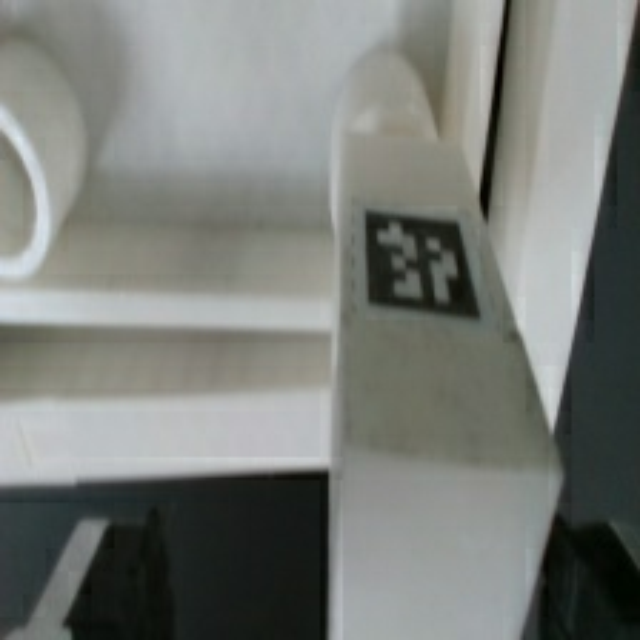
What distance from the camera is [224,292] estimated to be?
0.142m

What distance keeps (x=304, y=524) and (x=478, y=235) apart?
147 mm

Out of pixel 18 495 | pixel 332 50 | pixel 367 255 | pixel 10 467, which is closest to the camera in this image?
pixel 367 255

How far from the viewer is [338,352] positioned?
0.076 meters

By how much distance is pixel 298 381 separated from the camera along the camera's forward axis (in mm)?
155

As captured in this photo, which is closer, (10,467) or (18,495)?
(10,467)

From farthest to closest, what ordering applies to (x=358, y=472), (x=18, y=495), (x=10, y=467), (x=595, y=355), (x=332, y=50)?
(x=18, y=495)
(x=595, y=355)
(x=10, y=467)
(x=332, y=50)
(x=358, y=472)

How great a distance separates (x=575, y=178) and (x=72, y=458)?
0.565 ft

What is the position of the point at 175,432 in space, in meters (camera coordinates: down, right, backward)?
(0.023, -0.052, -0.159)

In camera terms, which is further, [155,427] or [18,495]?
[18,495]

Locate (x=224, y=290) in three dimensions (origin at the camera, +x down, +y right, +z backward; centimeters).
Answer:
(-0.4, -3.2, -14.3)

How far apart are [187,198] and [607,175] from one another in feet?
0.486

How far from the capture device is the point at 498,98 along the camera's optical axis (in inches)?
6.01

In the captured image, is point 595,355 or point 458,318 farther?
point 595,355

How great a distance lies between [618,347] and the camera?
0.605 ft

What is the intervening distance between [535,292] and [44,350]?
17.2 centimetres

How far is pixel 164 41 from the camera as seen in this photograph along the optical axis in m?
0.140

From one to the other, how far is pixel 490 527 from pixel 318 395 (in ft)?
0.302

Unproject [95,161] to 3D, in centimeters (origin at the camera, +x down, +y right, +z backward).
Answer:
(-2.9, -7.7, -15.2)

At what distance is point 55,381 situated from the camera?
160 millimetres

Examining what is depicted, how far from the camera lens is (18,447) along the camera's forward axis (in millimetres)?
161

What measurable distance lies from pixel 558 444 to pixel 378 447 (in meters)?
0.170

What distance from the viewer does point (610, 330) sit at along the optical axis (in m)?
0.182
